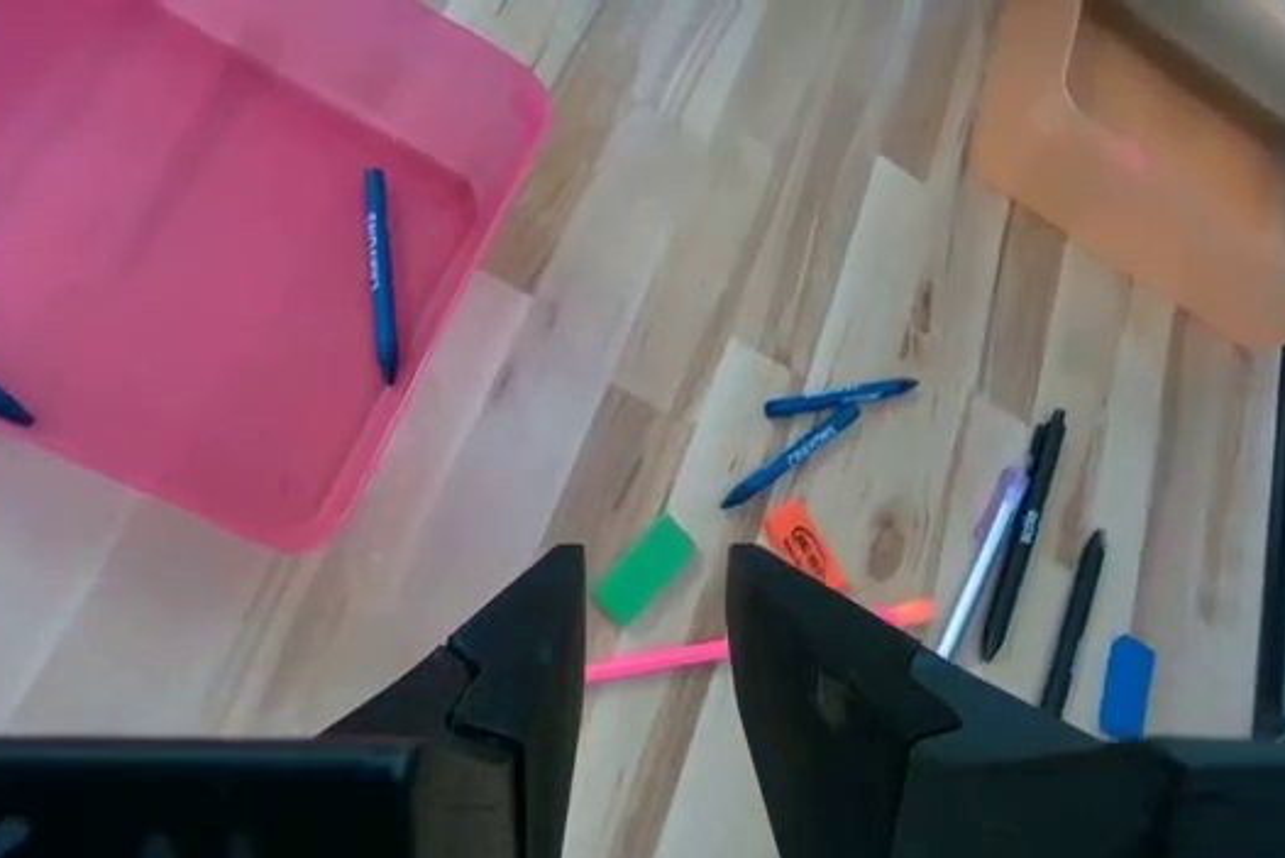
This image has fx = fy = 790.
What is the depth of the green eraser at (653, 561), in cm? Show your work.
Real span ≈ 4.7 cm
Edge pixels: (604, 611), (683, 532)
Span in the image = √((683 - 604)² + (611 - 532)²) = 112 px
Depth = focal length × real span / span in the image = 790 × 4.7 / 112 = 33.2 cm
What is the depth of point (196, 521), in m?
0.272
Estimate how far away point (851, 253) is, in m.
0.399
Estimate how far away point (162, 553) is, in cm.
26.6
